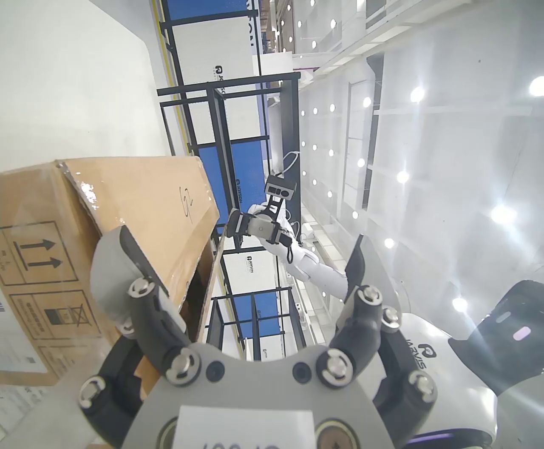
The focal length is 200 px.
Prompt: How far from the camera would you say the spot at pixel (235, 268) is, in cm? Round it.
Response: 388

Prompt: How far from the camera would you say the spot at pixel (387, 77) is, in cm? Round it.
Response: 427

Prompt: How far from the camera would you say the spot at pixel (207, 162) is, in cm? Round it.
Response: 305

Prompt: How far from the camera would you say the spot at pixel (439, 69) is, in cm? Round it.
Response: 351

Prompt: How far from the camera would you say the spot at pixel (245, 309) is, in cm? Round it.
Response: 393

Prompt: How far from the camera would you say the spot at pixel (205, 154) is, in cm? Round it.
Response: 299

